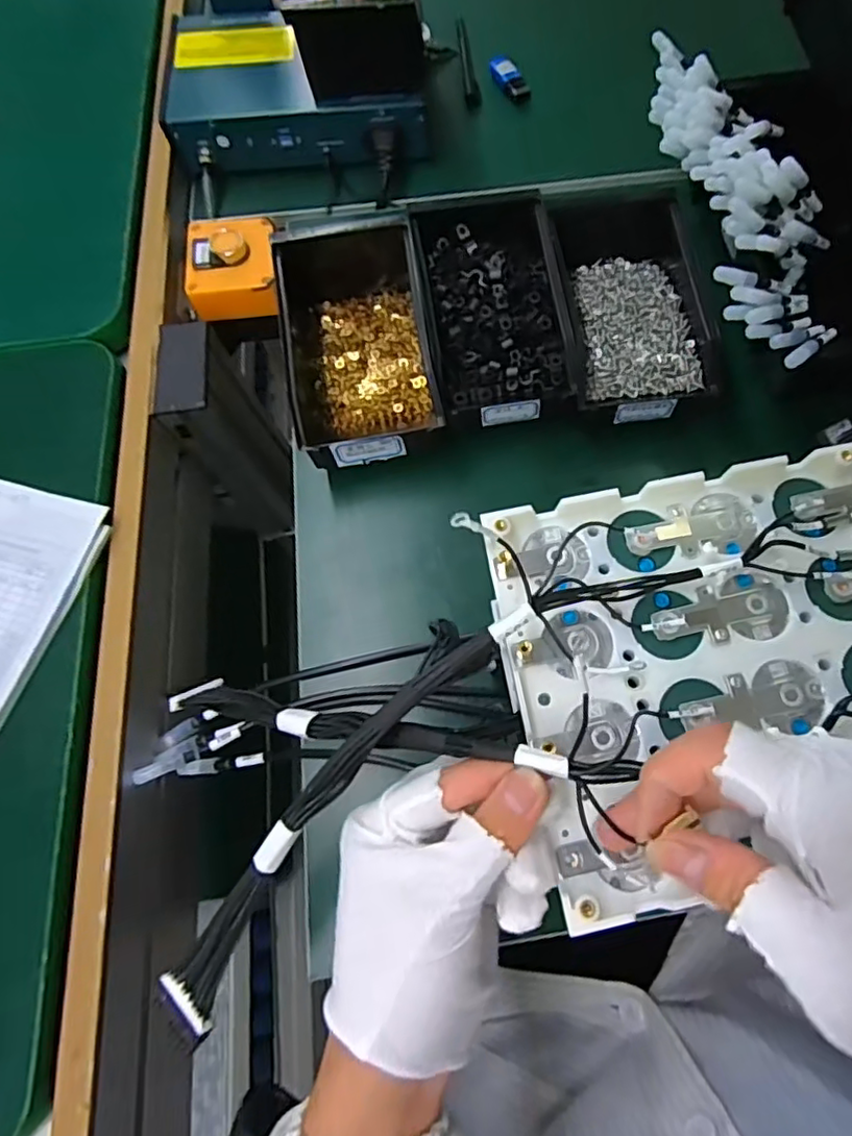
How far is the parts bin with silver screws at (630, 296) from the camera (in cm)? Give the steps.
Edge pixels: (608, 186), (656, 400)
Physical size parallel to the image plane ≈ 17.4 cm
Size in pixels = sqrt((656 - 608)^2 + (400 - 186)^2) = 219 px
Focal length ≈ 630 px
Depth = focal length * physical size / size in pixels = 630 * 17.4 / 219 = 50.1 cm
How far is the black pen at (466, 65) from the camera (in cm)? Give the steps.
Edge pixels: (461, 18), (474, 111)
Physical size parallel to the image plane ≈ 9.8 cm
Size in pixels = sqrt((474 - 461)^2 + (111 - 18)^2) = 94 px
Depth = focal length * physical size / size in pixels = 630 * 9.8 / 94 = 65.7 cm
